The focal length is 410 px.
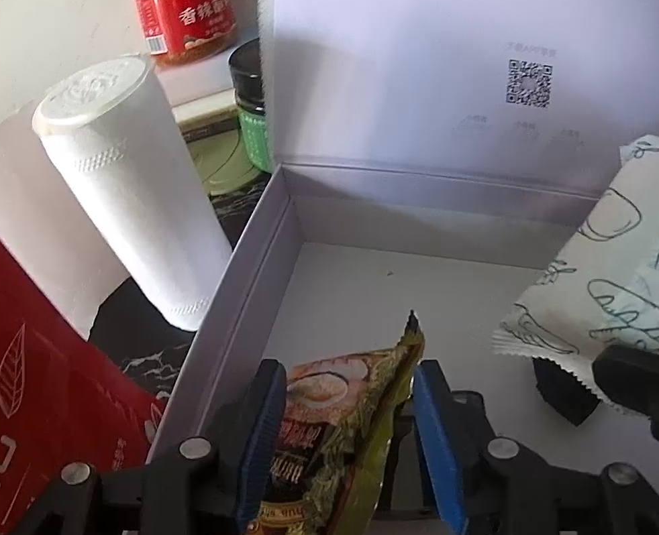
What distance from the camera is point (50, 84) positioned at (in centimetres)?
29.1

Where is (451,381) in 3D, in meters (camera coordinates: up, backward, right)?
(-0.051, -0.173, 0.054)

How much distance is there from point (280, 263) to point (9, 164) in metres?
0.141

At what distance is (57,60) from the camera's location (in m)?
0.276

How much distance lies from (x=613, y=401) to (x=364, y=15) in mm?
169

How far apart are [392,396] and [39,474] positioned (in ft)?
0.364

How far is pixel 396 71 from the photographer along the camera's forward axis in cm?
15.8

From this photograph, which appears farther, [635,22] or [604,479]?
[635,22]

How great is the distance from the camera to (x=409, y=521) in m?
0.139

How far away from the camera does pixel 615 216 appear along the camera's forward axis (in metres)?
0.096

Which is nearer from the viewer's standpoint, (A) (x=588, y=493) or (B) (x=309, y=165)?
(A) (x=588, y=493)

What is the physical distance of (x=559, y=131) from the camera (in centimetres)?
14.8

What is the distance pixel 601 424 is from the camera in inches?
5.77

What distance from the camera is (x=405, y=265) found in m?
0.212

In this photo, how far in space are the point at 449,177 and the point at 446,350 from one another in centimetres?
7.8

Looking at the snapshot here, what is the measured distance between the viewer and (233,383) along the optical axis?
164 mm

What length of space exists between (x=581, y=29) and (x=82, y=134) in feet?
0.631

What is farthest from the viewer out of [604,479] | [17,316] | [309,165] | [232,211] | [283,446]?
[232,211]

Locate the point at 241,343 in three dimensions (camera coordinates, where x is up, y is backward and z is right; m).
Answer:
(-0.032, -0.169, -0.037)

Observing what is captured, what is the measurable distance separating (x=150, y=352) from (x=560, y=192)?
0.219 m

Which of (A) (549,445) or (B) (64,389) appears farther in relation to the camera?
(A) (549,445)

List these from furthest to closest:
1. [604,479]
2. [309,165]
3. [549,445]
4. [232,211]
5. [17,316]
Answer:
1. [232,211]
2. [309,165]
3. [549,445]
4. [17,316]
5. [604,479]

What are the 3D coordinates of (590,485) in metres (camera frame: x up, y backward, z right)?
(-0.046, -0.064, 0.053)
